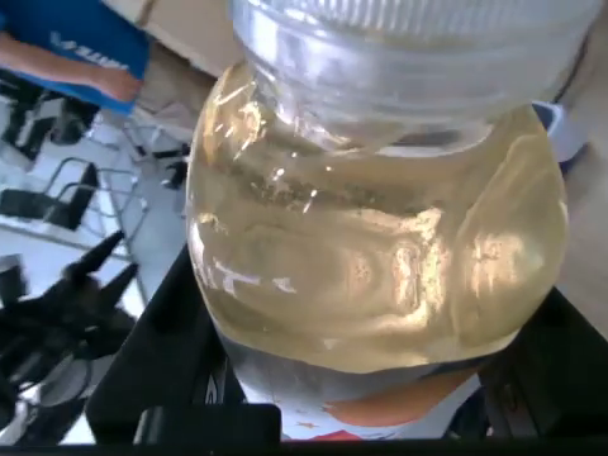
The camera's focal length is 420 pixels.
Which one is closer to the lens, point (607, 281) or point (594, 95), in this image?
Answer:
I'd say point (607, 281).
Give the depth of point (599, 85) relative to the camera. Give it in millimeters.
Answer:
Approximately 411 mm.
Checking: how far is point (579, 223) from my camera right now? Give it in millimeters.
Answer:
Roughly 385 mm from the viewpoint.
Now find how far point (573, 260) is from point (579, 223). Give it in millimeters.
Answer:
Estimated: 36 mm.
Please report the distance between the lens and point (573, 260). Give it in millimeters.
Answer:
Close to 379 mm.
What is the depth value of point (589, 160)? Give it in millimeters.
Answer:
Approximately 394 mm.
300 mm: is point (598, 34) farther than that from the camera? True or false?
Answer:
true
